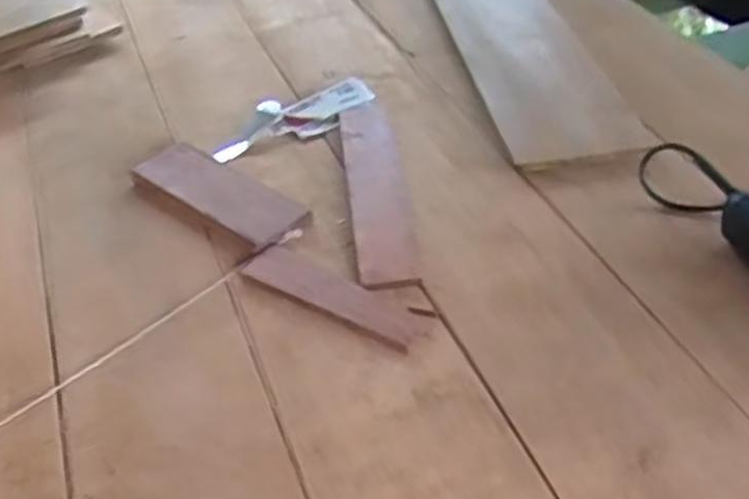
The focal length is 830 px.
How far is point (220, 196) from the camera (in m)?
1.01
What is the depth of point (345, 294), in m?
0.89
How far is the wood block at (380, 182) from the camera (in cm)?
102.6
